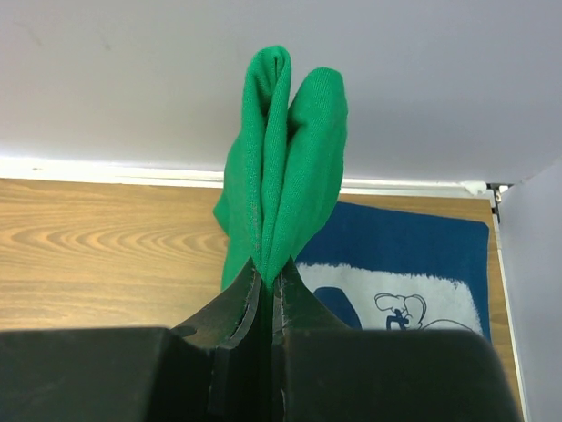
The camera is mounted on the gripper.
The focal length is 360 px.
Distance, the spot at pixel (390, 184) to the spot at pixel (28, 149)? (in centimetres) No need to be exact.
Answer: 39 cm.
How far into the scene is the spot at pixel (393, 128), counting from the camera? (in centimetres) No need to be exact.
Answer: 32 cm.
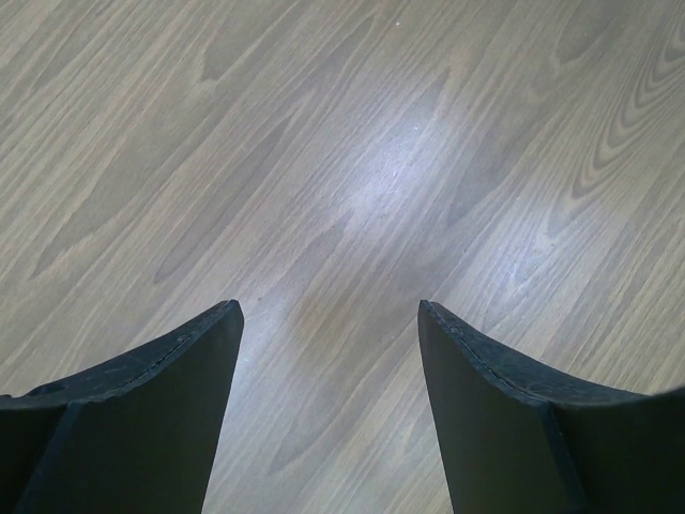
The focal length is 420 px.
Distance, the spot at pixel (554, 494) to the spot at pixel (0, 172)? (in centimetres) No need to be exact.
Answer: 39 cm.
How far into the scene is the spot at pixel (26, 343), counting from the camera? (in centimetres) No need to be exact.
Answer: 29 cm.
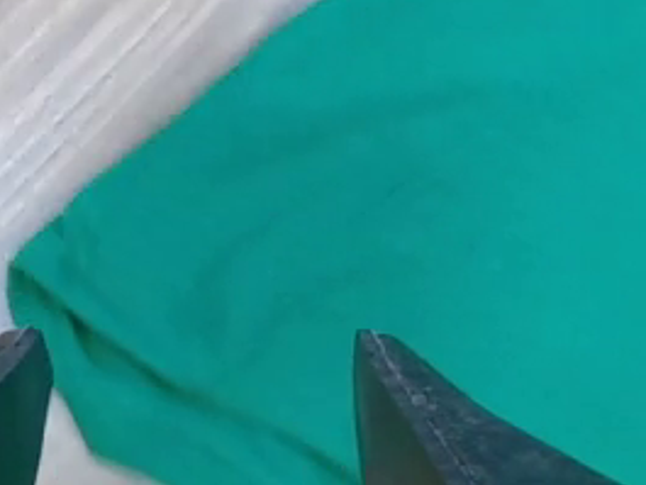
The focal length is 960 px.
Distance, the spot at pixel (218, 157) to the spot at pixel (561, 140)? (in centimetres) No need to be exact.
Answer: 10 cm.
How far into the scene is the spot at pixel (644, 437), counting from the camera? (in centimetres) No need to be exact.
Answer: 30 cm.
